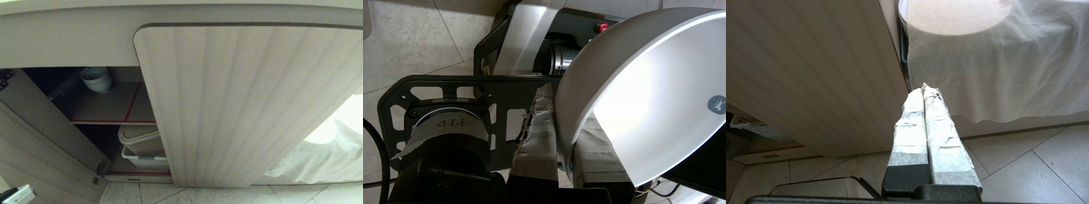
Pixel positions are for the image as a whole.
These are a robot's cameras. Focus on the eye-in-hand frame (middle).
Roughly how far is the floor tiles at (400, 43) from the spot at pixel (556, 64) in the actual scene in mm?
464

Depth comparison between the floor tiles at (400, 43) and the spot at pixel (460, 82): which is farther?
floor tiles at (400, 43)

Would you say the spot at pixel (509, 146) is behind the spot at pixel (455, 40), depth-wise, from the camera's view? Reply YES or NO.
NO.

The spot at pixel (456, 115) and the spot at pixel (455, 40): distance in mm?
486

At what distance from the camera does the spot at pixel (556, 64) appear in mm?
552

